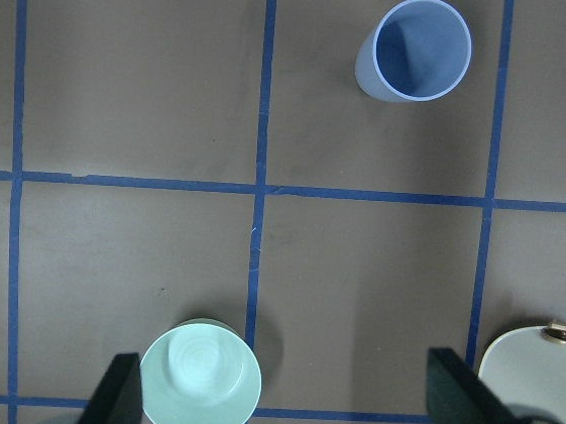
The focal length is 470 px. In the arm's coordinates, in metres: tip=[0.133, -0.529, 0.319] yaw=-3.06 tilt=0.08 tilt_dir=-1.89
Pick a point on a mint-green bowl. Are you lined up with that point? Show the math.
Mint-green bowl: pixel (200, 371)
Spot straight below the gripper: (251, 239)
Error right in the picture ≈ -0.056 m
Error up in the picture ≈ -0.136 m
Picture right, in the arm's axes = (cos(yaw), sin(yaw)) = (cos(-3.06), sin(-3.06)) = (-0.997, -0.082)
Picture up, in the arm's axes = (-sin(yaw), cos(yaw)) = (0.082, -0.997)
Move = error right × picture right + error up × picture up = -0.056 × (-0.997, -0.082) + (-0.136) × (0.082, -0.997) = (0.045, 0.140) m
Goal = tip + move = (0.133, -0.529) + (0.045, 0.140) = (0.178, -0.389) m
Distance to move = √(0.045² + 0.140²) = 0.147 m
Lined up (within 0.02 m)? 0.147 ≥ 0.02, so no
